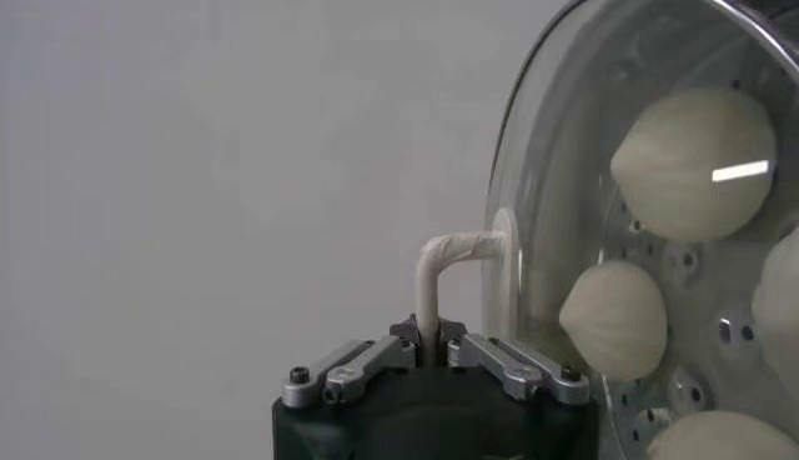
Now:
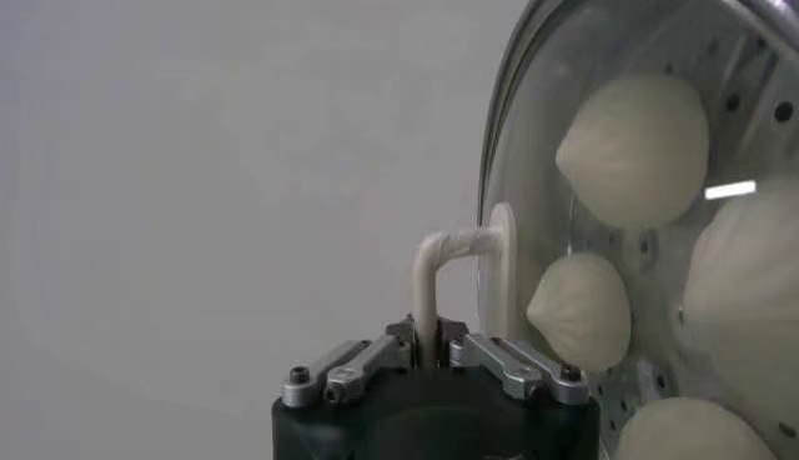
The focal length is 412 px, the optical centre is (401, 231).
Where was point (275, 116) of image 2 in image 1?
[306, 104]
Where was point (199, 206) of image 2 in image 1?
[224, 188]
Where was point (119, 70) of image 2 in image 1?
[154, 46]
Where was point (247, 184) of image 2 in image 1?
[274, 169]
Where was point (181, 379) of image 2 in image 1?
[196, 357]
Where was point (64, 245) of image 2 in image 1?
[89, 216]
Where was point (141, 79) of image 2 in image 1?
[176, 56]
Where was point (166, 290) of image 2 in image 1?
[187, 268]
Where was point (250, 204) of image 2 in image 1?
[275, 189]
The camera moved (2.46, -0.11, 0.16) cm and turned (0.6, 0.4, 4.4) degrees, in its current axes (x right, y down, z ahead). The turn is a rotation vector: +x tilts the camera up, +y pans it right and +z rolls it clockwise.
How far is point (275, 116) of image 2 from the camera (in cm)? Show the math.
In image 1: (306, 104)
Lens distortion: small
Without the rotation = (306, 104) rotated by (-0.6, -0.4, -4.4) degrees = (294, 116)
Disparity in x = 294 - 275 = 19 px
Pixels from centre = 294 - 401 = -107 px
Depth = (focal length · move right - pixels from centre · move ahead) / disparity = (412 · 2.46 - (-107) · 0.16) / 19 = (1013.52 - (-17.12)) / 19 = 1030.64 / 19 = 54.2 cm
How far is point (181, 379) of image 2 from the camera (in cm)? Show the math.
In image 1: (196, 357)
Lens distortion: small
Without the rotation = (196, 357) rotated by (-0.6, -0.4, -4.4) degrees = (202, 378)
Disparity in x = 202 - 181 = 21 px
Pixels from centre = 202 - 401 = -199 px
Depth = (focal length · move right - pixels from centre · move ahead) / disparity = (412 · 2.46 - (-199) · 0.16) / 21 = (1013.52 - (-31.84)) / 21 = 1045.36 / 21 = 49.8 cm
